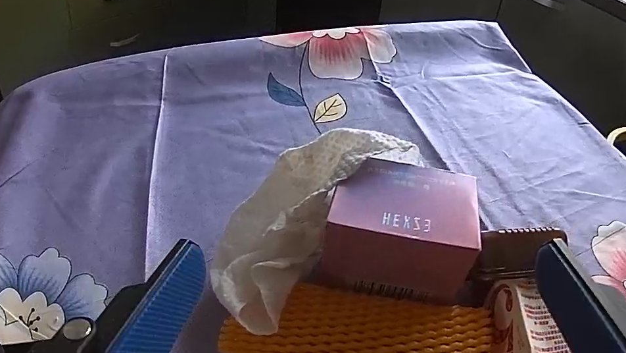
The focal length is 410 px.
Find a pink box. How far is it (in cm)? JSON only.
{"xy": [402, 238], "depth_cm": 18.8}
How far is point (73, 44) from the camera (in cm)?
133.7
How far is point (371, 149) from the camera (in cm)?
22.4
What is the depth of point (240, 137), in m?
0.341
